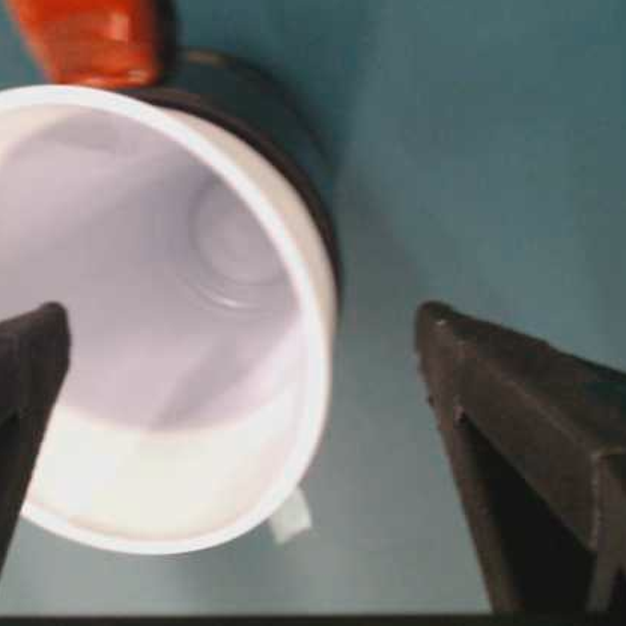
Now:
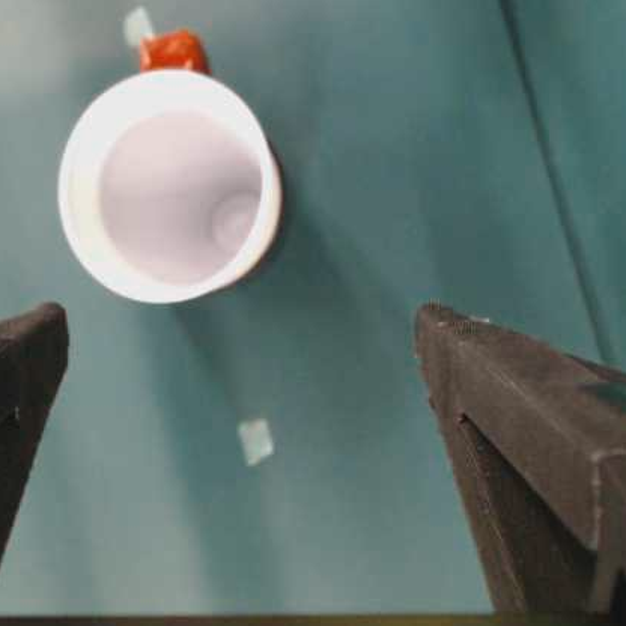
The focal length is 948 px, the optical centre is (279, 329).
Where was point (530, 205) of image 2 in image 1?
out of view
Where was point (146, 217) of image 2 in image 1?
[75, 271]
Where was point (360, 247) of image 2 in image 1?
[451, 231]
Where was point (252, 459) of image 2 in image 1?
[278, 535]
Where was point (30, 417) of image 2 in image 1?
on the gripper
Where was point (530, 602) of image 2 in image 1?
on the gripper
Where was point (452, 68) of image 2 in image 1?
out of view
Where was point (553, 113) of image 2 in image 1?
out of view
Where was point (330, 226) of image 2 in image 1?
[400, 197]
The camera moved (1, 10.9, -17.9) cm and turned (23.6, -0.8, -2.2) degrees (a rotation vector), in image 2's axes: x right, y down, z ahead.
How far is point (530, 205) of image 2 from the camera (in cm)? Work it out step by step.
Same point in image 1: out of view, so can't triangulate
Depth ≈ 40.0 cm
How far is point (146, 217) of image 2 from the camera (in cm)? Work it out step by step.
Same point in image 1: (75, 271)
Lens distortion: small
Corrected for the turn = (75, 271) rotated by (-23.6, 0.8, 2.2) degrees = (72, 667)
Shift in y = 667 − 217 = 450 px
Pixels from centre = 667 − 329 = 338 px
Depth = (focal length × move down − pixels from centre × move ahead) ÷ shift = (948 × 10.9 − 338 × (-17.9)) ÷ 450 = (10333.2 − (-6050.2)) ÷ 450 = 16383.4 ÷ 450 = 36.4 cm
